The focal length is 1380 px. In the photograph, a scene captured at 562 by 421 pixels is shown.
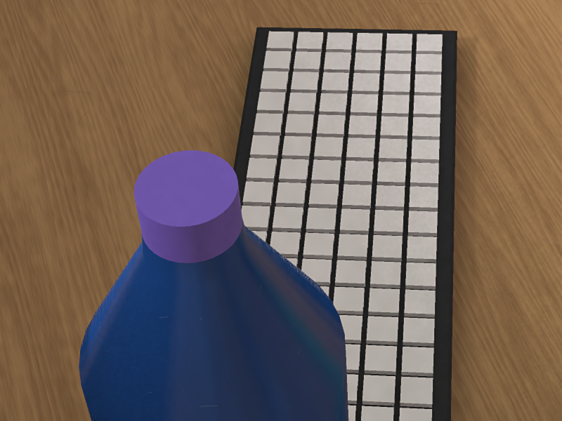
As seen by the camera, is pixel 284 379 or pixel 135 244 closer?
pixel 284 379

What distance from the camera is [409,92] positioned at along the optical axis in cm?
84.8

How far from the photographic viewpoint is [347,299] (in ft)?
2.42

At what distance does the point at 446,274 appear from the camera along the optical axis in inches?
29.56

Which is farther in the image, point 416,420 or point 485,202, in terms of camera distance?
point 485,202

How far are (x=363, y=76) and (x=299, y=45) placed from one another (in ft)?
0.17

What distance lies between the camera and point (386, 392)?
698mm

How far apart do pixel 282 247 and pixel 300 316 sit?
337 mm

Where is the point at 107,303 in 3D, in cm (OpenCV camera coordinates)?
(-5.5, 3.0, 43.9)

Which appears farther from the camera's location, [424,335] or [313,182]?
[313,182]

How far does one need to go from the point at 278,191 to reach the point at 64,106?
0.17 meters

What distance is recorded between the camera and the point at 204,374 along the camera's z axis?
1.359 ft

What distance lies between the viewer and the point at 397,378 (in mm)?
707

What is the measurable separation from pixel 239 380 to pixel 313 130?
42.8 centimetres

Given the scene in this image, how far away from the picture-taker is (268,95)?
0.85 meters

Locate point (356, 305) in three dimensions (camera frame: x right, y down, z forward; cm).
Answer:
(4.0, 5.1, 73.6)

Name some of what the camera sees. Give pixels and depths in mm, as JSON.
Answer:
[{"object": "keyboard", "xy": [362, 196], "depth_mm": 789}]

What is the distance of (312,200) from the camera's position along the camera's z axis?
2.588 ft
